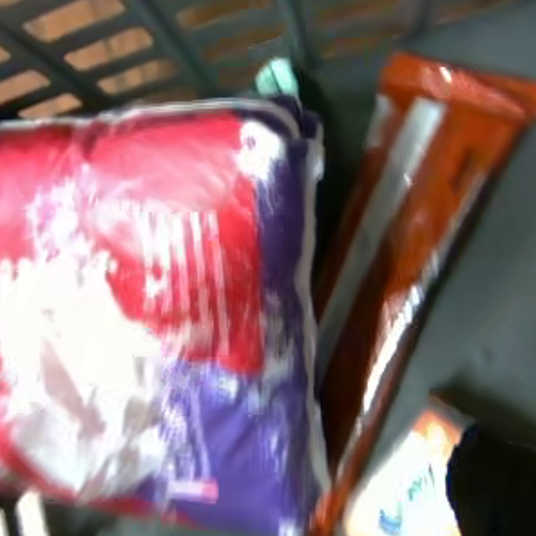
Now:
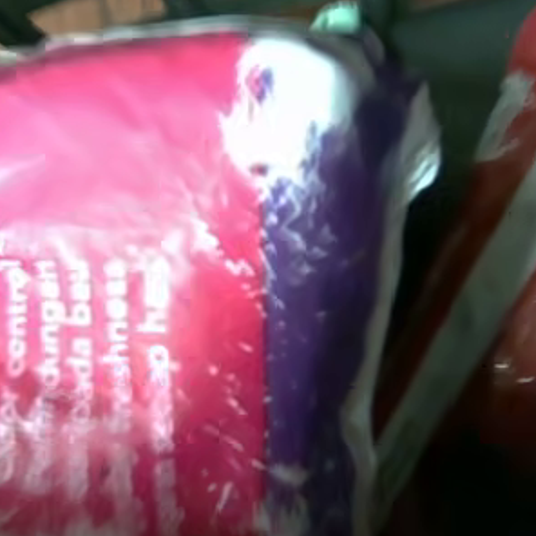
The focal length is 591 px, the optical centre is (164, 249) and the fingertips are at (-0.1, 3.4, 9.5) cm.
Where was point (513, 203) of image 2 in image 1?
[383, 172]
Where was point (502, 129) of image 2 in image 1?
[376, 129]
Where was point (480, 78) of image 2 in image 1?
[364, 97]
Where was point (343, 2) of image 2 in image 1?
[280, 61]
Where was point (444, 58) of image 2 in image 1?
[344, 85]
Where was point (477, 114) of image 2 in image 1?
[364, 119]
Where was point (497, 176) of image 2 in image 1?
[375, 156]
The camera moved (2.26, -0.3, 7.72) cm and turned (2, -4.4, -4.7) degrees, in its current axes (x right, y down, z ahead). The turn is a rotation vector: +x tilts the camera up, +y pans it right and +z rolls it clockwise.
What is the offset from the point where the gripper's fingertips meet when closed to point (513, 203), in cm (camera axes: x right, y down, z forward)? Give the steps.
Same point in image 1: (383, 172)
Lens distortion: small
With the camera's turn undone = (383, 172) rotated by (-2, 4.4, 4.7) degrees = (440, 211)
Disparity in x = 440 - 513 = -73 px
Pixels from centre = 440 - 164 = 276 px
Depth = (focal length * move right - pixels from centre * move ahead) / disparity = (591 * 2.26 - 276 * 7.72) / (-73) = (1335.66 - 2130.72) / (-73) = -795.06 / (-73) = 10.9 cm
Right of the camera = (x - centre x) * depth / focal length = (513 - 164) * 10.9 / 591 = 6.4 cm
Down from the camera = (y - centre y) * depth / focal length = (203 - 249) * 10.9 / 591 = -0.8 cm
From the fingertips = (right, down, depth) - fingertips = (6.4, -0.8, 10.9) - (-0.1, 3.4, 9.5) = (6.5, -4.2, 1.4) cm
Between the fingers? no
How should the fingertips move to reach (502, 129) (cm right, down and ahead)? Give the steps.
Same point in image 1: (376, 129)
Lens distortion: small
With the camera's turn undone = (376, 129) rotated by (-2, 4.4, 4.7) degrees = (436, 167)
Disparity in x = 436 - 502 = -66 px
Pixels from centre = 436 - 164 = 272 px
Depth = (focal length * move right - pixels from centre * move ahead) / disparity = (591 * 2.26 - 272 * 7.72) / (-66) = (1335.66 - 2099.84) / (-66) = -764.18 / (-66) = 11.6 cm
Right of the camera = (x - centre x) * depth / focal length = (502 - 164) * 11.6 / 591 = 6.6 cm
Down from the camera = (y - centre y) * depth / focal length = (129 - 249) * 11.6 / 591 = -2.4 cm
From the fingertips = (right, down, depth) - fingertips = (6.6, -2.4, 11.6) - (-0.1, 3.4, 9.5) = (6.7, -5.8, 2.1) cm
Between the fingers? no
